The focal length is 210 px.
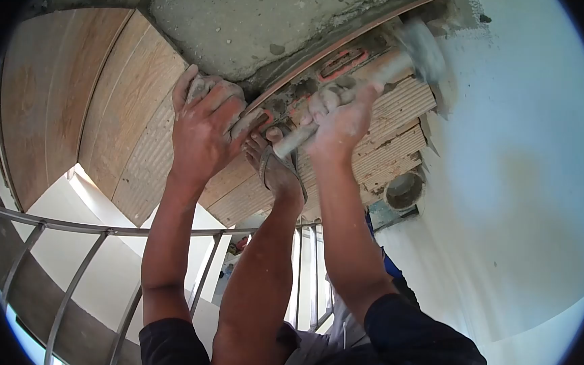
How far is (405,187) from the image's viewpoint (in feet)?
4.160

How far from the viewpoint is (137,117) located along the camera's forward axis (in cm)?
25.1

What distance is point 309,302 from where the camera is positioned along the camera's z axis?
32.71 inches

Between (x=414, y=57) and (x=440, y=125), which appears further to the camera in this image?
(x=440, y=125)

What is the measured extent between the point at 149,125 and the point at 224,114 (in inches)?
6.11

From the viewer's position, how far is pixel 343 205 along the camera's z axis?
10.47 inches

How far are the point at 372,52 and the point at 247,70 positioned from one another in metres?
0.271

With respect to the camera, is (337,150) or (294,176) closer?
(337,150)

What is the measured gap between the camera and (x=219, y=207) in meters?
0.643

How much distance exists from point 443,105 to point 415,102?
0.241ft

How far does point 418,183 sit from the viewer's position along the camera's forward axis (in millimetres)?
1197

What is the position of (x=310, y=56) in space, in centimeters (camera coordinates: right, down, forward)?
(2.4, -16.8, 24.1)

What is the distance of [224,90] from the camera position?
8.20 inches

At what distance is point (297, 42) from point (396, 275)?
1442mm

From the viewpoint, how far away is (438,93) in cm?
36.2

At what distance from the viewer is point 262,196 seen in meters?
0.602

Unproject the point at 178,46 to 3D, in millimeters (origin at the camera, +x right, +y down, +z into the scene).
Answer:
(-161, -191, 212)

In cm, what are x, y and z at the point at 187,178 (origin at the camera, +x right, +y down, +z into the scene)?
(-13.3, -0.4, 24.0)

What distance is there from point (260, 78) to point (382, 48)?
0.899ft

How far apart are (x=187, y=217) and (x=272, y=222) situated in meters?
0.184
